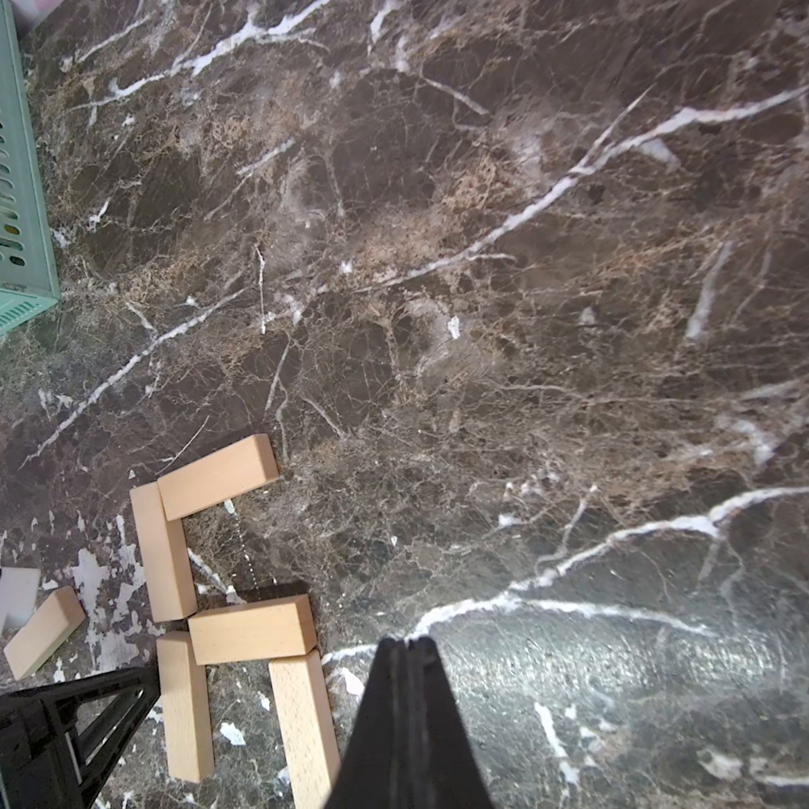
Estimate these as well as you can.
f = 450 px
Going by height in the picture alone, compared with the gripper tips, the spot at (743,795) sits lower.
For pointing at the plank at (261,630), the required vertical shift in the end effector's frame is down.
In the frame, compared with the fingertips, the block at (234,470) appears higher.
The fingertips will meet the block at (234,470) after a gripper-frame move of 4.3 inches to the left, 3.0 inches down and 7.1 inches forward.
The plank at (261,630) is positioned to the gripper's left.
